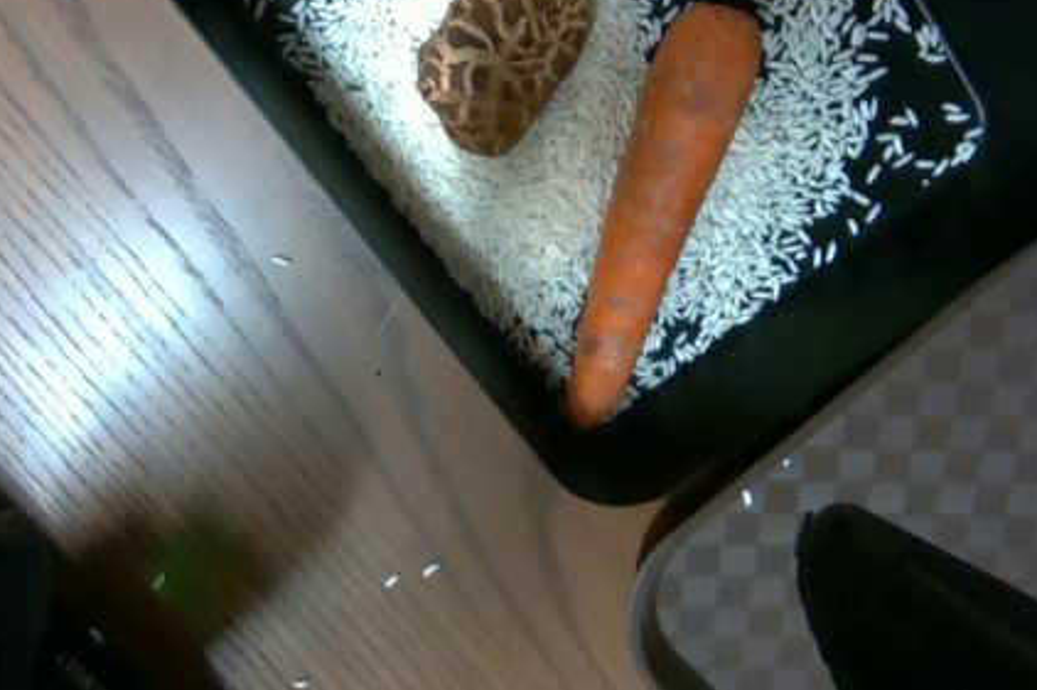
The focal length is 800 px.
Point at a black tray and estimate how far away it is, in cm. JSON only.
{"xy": [711, 418], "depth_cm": 26.2}
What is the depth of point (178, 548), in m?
0.28
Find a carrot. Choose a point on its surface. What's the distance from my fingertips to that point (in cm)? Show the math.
Where the fingertips would meet: pixel (419, 551), depth: about 9.5 cm
Carrot: pixel (706, 60), depth: about 22.1 cm
Ahead = object depth - fingertip depth = 22.1 - 9.5 = 12.6 cm
Right of the fingertips: about 7.8 cm
Down from the fingertips: about -9.2 cm
Straight-line distance = sqrt(ahead^2 + right^2 + down^2) = sqrt(12.6^2 + 7.8^2 + (-9.2)^2) = 17.4 cm
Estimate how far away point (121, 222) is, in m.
0.26
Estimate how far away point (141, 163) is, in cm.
25.3
